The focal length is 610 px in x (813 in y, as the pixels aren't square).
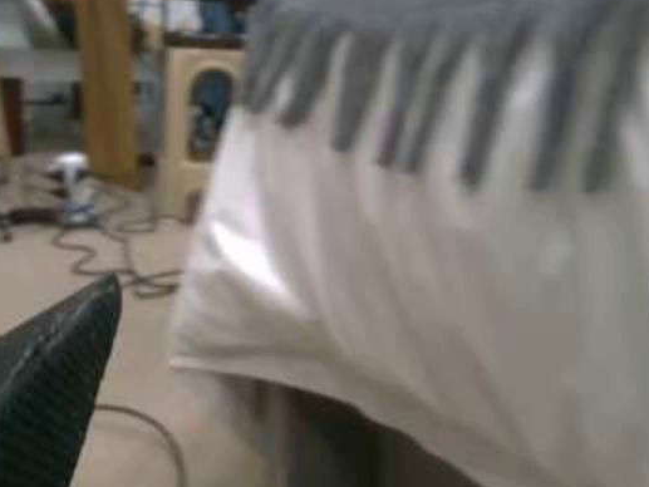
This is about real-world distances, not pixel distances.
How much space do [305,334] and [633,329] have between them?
0.33m

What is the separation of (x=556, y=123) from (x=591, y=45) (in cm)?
3.9

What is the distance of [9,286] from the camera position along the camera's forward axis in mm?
1459

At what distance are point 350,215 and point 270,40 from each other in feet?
0.64

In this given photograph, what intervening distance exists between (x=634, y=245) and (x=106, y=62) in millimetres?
2222

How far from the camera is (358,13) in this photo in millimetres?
550

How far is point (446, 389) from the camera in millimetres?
469

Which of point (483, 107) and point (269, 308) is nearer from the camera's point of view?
point (483, 107)

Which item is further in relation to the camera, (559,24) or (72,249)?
(72,249)

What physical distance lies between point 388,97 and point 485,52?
0.314ft

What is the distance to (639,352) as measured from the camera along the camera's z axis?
0.34 metres

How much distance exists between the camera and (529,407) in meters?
0.41

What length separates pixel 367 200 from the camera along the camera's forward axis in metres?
0.52

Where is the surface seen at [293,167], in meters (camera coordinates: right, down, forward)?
(-0.031, -0.055, 0.604)

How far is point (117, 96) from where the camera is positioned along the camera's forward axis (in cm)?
227.3

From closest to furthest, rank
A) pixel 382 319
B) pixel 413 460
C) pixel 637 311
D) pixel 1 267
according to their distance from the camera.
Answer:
1. pixel 637 311
2. pixel 382 319
3. pixel 413 460
4. pixel 1 267

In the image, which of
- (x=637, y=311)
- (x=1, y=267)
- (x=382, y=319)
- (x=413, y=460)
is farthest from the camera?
(x=1, y=267)

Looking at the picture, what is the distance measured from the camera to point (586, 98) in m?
0.37

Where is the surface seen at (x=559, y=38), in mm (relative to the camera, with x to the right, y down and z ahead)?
(147, -96, 384)

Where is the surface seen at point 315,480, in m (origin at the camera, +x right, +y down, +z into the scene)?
(-0.012, 0.228, 0.776)

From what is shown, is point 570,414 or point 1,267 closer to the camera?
point 570,414

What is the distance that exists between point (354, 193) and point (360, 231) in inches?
1.01

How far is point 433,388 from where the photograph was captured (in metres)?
0.48
